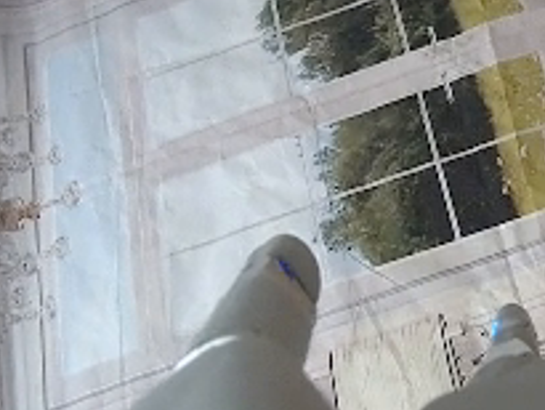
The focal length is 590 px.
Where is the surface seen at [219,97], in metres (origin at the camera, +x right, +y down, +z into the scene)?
(-0.047, -0.106, 0.680)

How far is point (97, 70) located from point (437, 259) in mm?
445

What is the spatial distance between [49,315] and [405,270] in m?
0.369

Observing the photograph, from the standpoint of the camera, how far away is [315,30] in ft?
2.140

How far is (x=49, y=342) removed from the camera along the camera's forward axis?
0.686m

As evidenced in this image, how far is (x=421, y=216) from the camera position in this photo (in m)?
0.549

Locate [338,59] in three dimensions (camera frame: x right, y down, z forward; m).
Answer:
(0.074, -0.140, 0.630)

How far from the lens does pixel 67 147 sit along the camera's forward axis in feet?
2.446

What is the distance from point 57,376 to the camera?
671 mm

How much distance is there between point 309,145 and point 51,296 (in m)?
0.298

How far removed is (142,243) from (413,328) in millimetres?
294

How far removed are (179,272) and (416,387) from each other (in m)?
0.261

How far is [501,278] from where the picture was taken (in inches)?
19.78

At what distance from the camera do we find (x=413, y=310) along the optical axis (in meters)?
0.529

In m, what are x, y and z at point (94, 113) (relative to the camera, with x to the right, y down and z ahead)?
(-0.179, -0.093, 0.744)

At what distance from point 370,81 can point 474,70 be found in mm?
108

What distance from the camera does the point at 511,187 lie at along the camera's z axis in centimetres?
51.8

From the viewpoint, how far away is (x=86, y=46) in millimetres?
777
